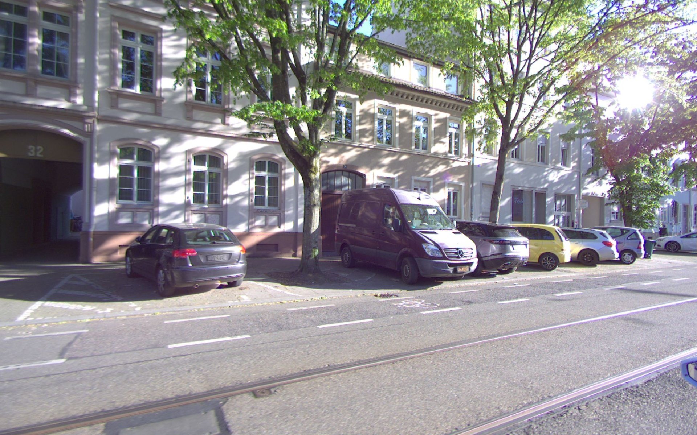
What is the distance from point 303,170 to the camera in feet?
32.1

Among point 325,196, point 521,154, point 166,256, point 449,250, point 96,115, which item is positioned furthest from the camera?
point 521,154

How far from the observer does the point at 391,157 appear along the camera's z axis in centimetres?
1672

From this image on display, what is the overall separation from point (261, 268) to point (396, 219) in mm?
4505

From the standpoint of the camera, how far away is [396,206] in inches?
395

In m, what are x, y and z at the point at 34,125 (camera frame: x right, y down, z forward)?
(-9.36, -2.70, 10.58)

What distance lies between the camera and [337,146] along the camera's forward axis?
1535 centimetres

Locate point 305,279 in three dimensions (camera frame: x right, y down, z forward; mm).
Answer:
(-1191, 1486, 9262)

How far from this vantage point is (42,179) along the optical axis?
16.6 meters

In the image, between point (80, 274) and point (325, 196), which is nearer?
point (80, 274)

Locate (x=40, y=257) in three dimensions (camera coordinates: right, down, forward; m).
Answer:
(-10.30, 1.19, 11.86)

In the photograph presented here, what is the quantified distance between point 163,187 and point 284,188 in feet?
14.0

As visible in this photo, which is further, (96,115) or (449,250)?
(96,115)

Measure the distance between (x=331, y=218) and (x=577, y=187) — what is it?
18.1 metres

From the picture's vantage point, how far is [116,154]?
11741 mm

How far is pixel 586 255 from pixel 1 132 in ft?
68.8

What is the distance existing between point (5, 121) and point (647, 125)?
24354 mm

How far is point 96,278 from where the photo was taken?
876cm

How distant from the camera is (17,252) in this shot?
41.9 feet

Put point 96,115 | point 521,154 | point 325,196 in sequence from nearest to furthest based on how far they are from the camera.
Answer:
point 96,115, point 325,196, point 521,154

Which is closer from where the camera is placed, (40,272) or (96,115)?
(40,272)

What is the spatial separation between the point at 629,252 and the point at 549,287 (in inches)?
392

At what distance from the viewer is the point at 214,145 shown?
1294cm
